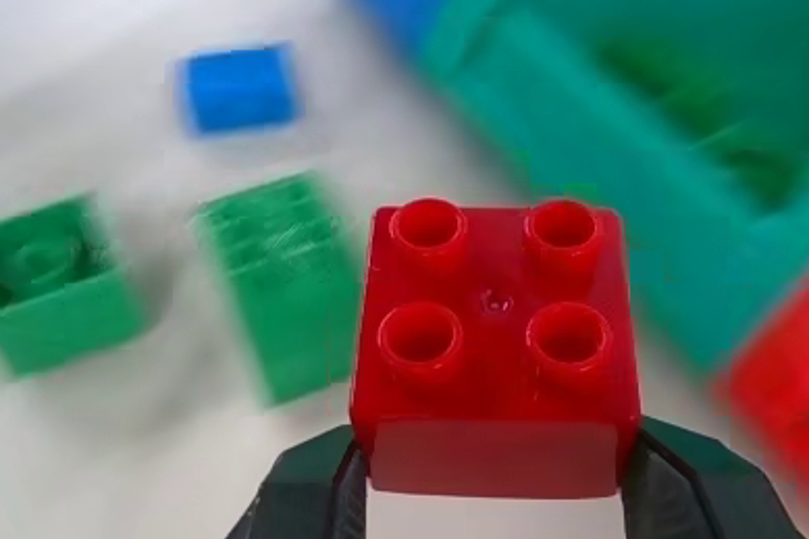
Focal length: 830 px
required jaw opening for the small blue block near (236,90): 3.1 centimetres
